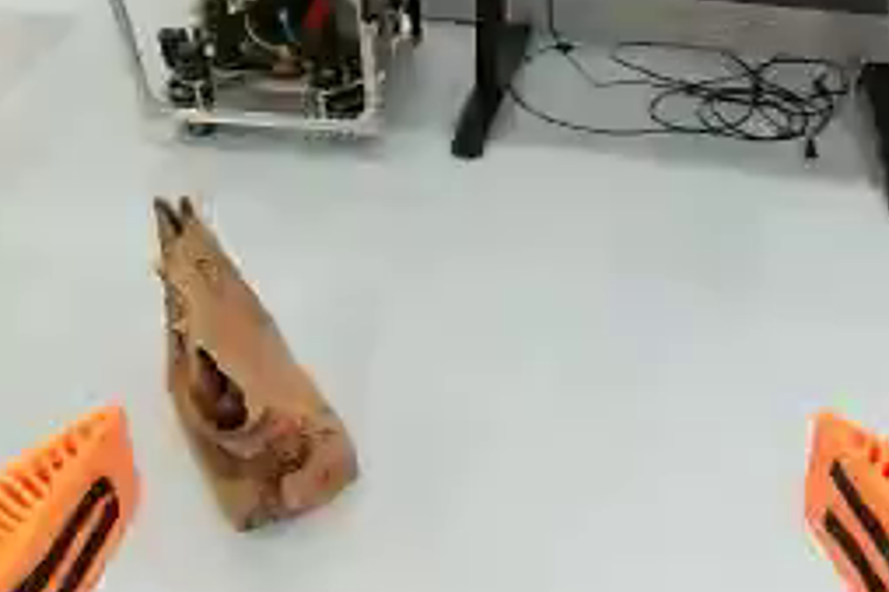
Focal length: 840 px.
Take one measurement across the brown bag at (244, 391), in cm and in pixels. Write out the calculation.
True size ≈ 43.5 cm
Opposite edges: (153, 208), (305, 512)
Apparent size = √((305 - 153)² + (512 - 208)²) = 340 px
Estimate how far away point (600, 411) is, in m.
1.252
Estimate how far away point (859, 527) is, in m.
0.157
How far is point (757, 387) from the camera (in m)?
1.286
